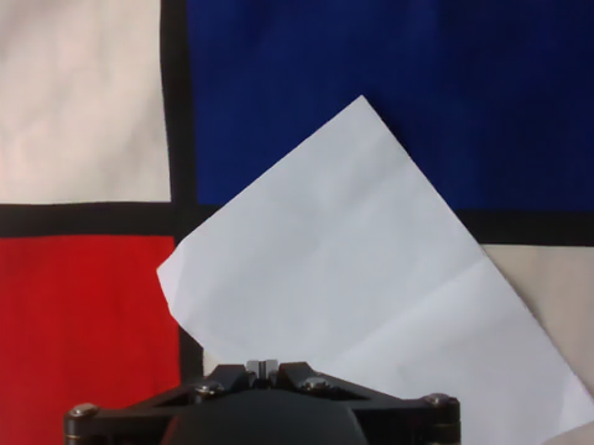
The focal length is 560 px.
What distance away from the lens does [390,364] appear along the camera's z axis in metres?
0.431

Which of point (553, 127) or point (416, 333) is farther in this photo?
point (416, 333)

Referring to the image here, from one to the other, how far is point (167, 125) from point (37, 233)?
136mm

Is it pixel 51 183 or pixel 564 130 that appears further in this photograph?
pixel 51 183

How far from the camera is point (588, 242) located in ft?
1.318

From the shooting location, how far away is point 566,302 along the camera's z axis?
412 mm

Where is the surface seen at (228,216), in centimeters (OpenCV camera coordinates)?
(-5.1, -0.4, 41.4)

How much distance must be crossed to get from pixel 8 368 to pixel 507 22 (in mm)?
461

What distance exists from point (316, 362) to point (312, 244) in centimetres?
9.5

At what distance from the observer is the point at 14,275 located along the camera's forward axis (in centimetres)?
43.7

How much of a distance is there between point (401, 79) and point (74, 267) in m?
0.283

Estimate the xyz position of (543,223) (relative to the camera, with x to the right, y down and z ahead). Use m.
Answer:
(0.172, 0.000, 0.401)

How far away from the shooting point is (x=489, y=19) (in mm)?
375

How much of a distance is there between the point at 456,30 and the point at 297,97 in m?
0.113

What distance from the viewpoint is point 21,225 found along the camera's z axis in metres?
0.428

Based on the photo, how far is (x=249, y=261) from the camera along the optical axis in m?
0.422

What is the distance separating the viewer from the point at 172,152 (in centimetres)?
40.8

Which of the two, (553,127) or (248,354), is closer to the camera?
(553,127)

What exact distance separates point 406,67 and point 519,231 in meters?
0.140

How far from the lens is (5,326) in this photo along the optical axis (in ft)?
1.468

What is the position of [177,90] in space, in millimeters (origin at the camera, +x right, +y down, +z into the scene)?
(-86, -95, 399)
